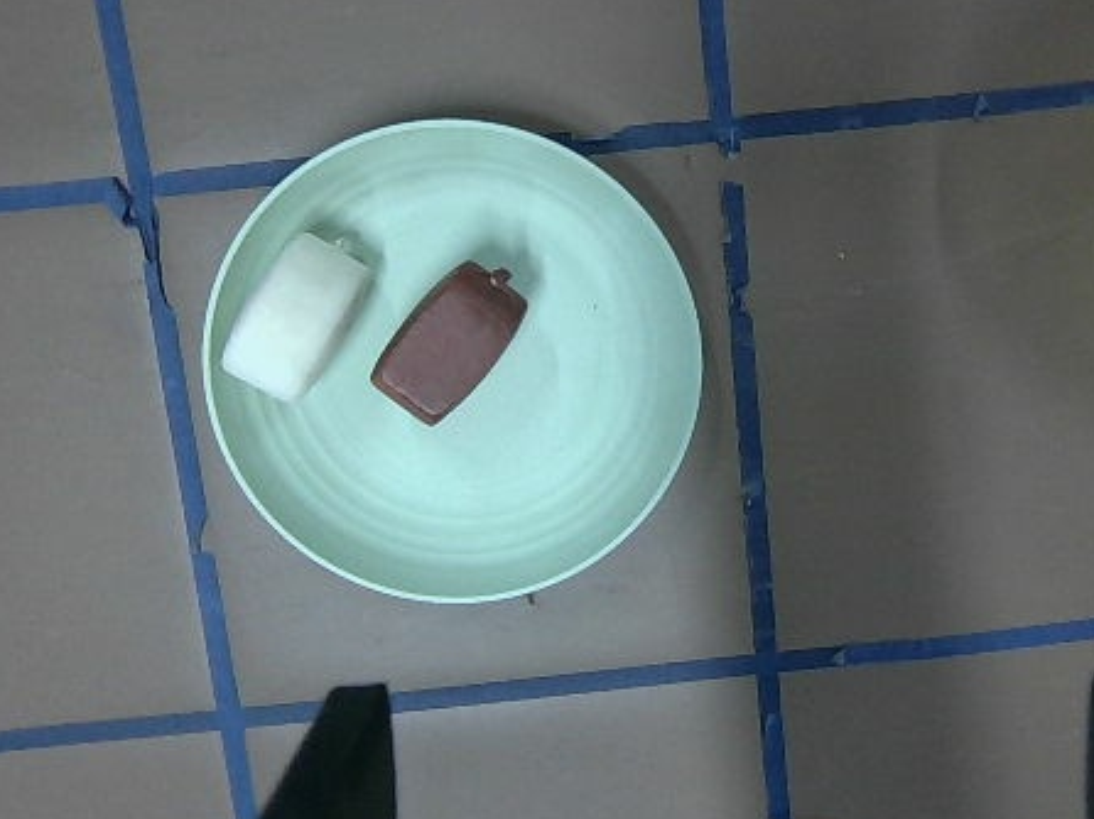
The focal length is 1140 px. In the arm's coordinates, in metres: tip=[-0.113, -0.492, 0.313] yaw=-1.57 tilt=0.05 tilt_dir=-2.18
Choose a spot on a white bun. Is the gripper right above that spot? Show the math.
White bun: pixel (295, 319)
Where the gripper would land: (650, 335)
Offset right in the picture ~ -0.138 m
Offset up in the picture ~ 0.016 m
Picture right, in the arm's axes = (cos(yaw), sin(yaw)) = (cos(-1.57), sin(-1.57)) = (0.001, -1.000)
Picture up, in the arm's axes = (-sin(yaw), cos(yaw)) = (1.000, 0.001)
Move = offset right * picture right + offset up * picture up = -0.138 * (0.001, -1.000) + 0.016 * (1.000, 0.001) = (0.016, 0.138) m
New position = tip + move = (-0.113, -0.492) + (0.016, 0.138) = (-0.097, -0.354) m
Length of the move = sqrt(0.016**2 + 0.138**2) = 0.139 m
Lined up (within 0.02 m)? 0.139 >= 0.02, so no
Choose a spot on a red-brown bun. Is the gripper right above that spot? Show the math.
Red-brown bun: pixel (450, 344)
Where the gripper would land: (650, 335)
Offset right in the picture ~ -0.078 m
Offset up in the picture ~ 0.005 m
Picture right, in the arm's axes = (cos(yaw), sin(yaw)) = (cos(-1.57), sin(-1.57)) = (0.001, -1.000)
Picture up, in the arm's axes = (-sin(yaw), cos(yaw)) = (1.000, 0.001)
Move = offset right * picture right + offset up * picture up = -0.078 * (0.001, -1.000) + 0.005 * (1.000, 0.001) = (0.005, 0.078) m
New position = tip + move = (-0.113, -0.492) + (0.005, 0.078) = (-0.108, -0.414) m
Length of the move = sqrt(0.005**2 + 0.078**2) = 0.078 m
Lined up (within 0.02 m)? 0.078 >= 0.02, so no
